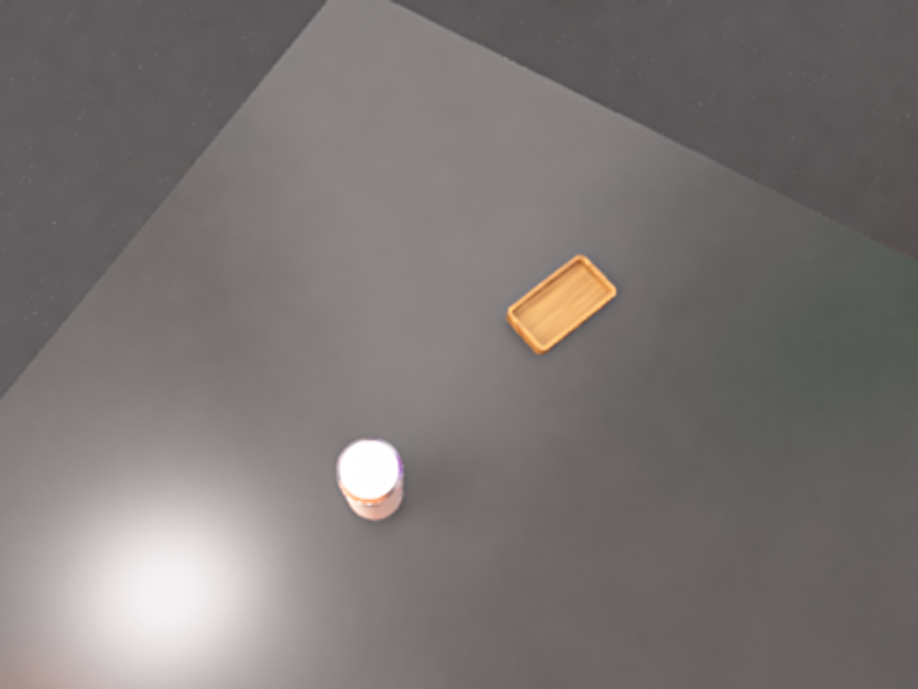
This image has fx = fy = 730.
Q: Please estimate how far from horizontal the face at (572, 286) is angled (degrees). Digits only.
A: 0
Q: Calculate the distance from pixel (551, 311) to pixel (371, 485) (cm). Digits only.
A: 29.9
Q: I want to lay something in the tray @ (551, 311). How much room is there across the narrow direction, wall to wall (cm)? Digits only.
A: 4.9
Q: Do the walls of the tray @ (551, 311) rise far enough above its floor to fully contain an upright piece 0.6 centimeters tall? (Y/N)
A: Y
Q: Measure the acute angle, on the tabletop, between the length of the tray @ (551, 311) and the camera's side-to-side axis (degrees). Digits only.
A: 40
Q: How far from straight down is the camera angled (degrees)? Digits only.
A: 19
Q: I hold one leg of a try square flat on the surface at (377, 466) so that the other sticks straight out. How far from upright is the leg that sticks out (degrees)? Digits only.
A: 0
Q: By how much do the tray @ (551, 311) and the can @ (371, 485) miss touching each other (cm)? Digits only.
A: 19.1
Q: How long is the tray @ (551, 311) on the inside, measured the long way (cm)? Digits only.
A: 9.9
